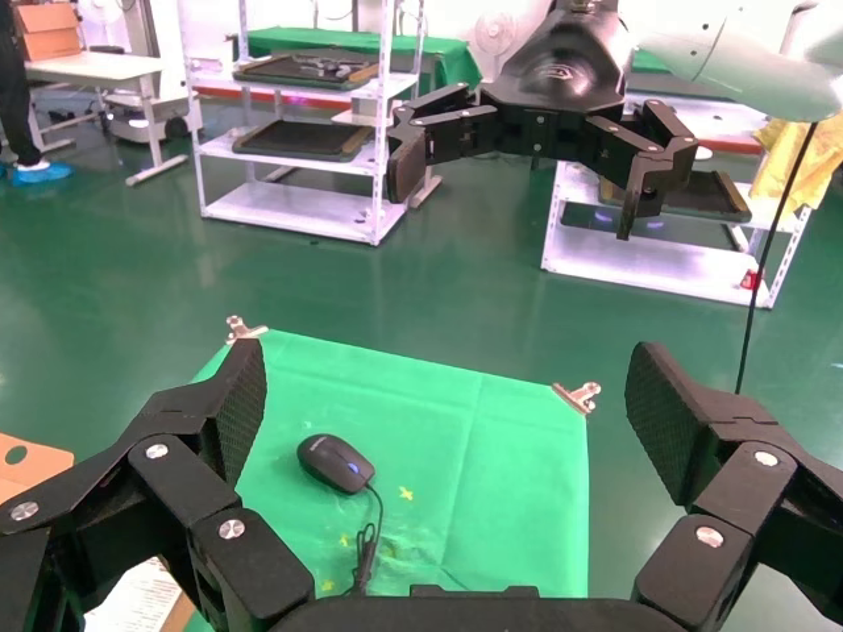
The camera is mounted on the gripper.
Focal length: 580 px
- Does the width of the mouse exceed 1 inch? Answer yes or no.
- Yes
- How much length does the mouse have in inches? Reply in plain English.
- About 3.9 inches, I think.
